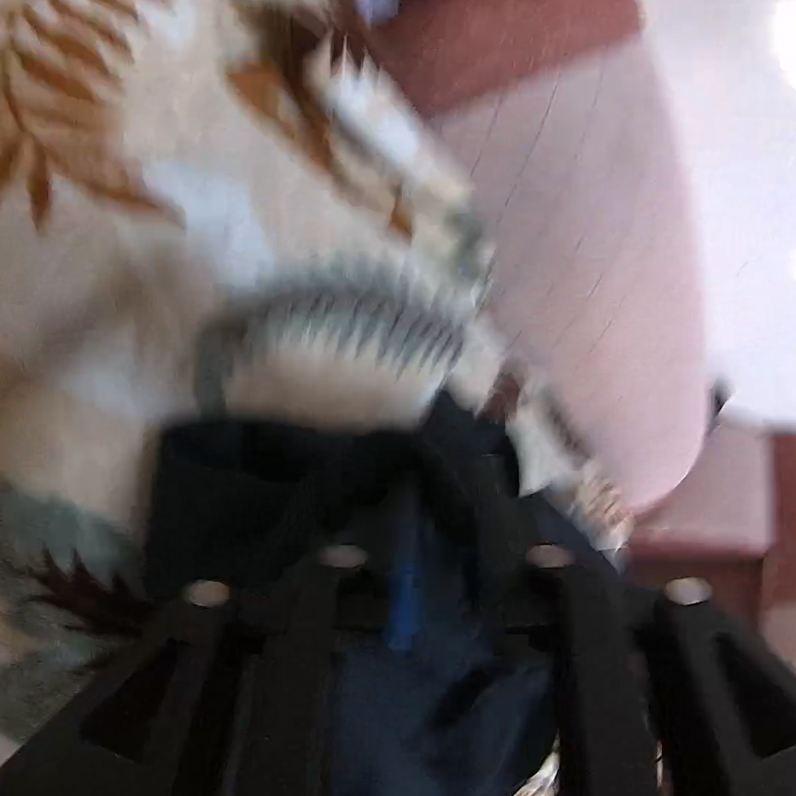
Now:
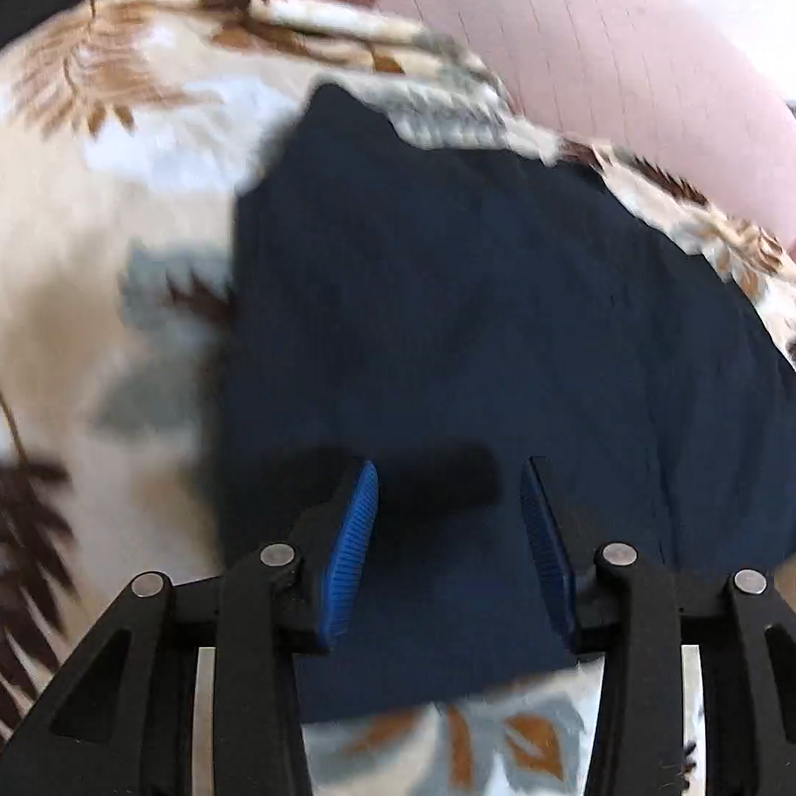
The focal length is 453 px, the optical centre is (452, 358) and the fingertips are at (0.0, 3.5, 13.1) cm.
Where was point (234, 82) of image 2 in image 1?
[216, 184]
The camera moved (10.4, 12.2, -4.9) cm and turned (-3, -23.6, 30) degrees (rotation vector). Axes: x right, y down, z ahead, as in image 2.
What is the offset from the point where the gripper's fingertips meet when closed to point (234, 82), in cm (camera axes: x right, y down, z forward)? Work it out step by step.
In image 1: (216, 184)
Lens distortion: too large to triangulate
Depth: about 20.5 cm
Right of the camera: about -12.6 cm
Down from the camera: about -16.1 cm
From the fingertips = (right, down, depth) - fingertips = (-12.6, -16.1, 20.5) - (0.0, 3.5, 13.1) = (-12.6, -19.6, 7.4) cm
Between the fingers? no
